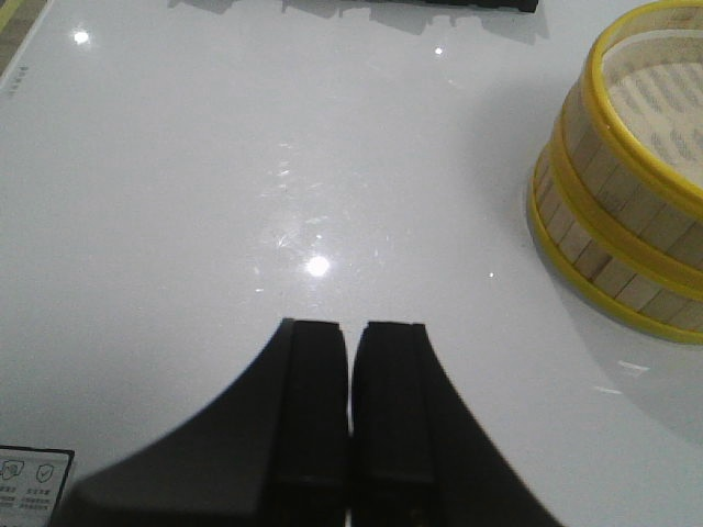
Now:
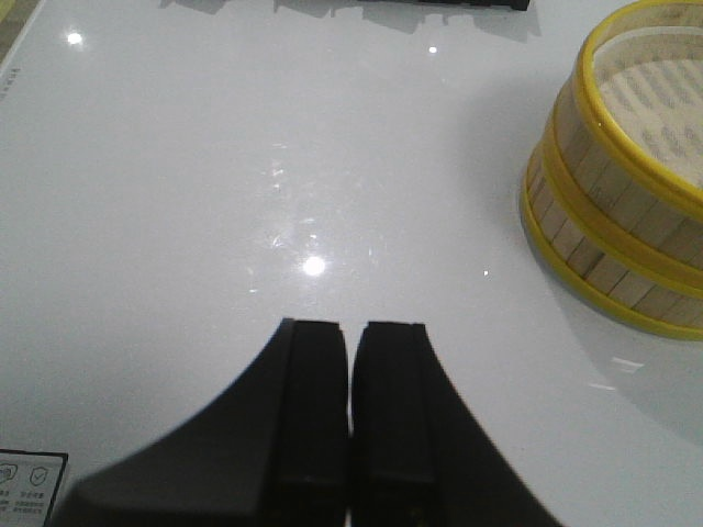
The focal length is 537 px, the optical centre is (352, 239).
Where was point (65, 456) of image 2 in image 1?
[71, 453]
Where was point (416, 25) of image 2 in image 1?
[424, 26]
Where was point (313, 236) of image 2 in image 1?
[319, 236]
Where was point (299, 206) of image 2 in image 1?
[305, 207]
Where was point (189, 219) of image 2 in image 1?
[195, 218]
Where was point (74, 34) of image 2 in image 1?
[81, 33]
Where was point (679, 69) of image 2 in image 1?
[688, 72]
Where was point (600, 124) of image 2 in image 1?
[608, 127]
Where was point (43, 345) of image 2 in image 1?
[49, 342]
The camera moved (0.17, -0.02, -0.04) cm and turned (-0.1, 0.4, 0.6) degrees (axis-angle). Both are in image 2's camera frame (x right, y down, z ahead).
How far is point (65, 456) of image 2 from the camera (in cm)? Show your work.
Same point in image 1: (71, 453)
Lens distortion: small
With the camera's turn undone = (71, 453) rotated by (0.1, -0.4, -0.6) degrees = (69, 456)
Shift in x = 69 - 65 = 4 px, too small to triangulate
Estimated depth ~ 32.6 cm
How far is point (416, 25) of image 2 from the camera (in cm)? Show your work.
Same point in image 1: (424, 26)
Lens distortion: small
With the camera's turn undone = (424, 26) rotated by (0.1, -0.4, -0.6) degrees = (418, 24)
Shift in x = 418 - 416 = 2 px, too small to triangulate
Estimated depth ~ 57.9 cm
